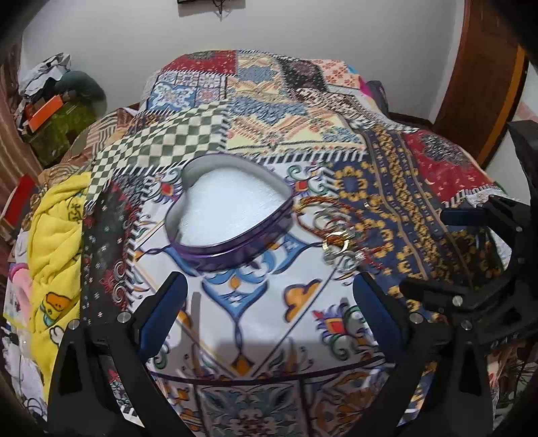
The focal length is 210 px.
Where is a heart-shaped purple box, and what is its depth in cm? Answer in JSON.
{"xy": [243, 248], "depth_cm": 14.5}
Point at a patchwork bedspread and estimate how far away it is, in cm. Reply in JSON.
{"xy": [271, 348], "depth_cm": 10.8}
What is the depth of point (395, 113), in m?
1.513
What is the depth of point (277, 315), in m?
0.127
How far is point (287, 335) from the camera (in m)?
0.115
